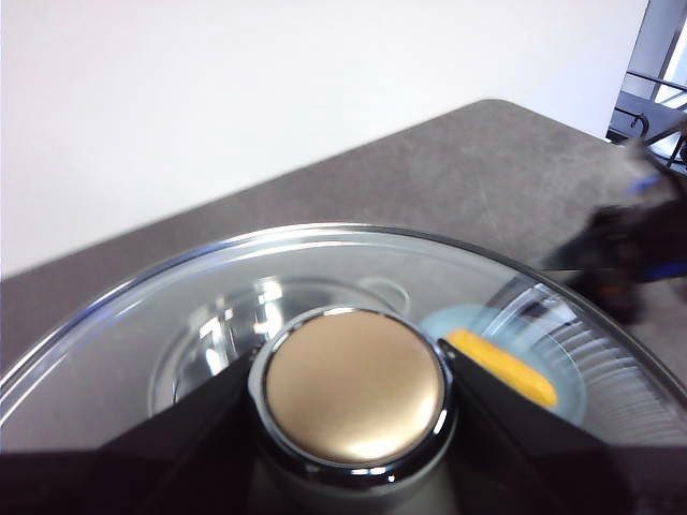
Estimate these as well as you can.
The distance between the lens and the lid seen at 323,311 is 11.1 cm.
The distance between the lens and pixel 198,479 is 8.3 cm.
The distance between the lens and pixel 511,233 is 78.2 cm.
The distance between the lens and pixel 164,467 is 7.3 cm.
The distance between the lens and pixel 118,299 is 17.7 cm.
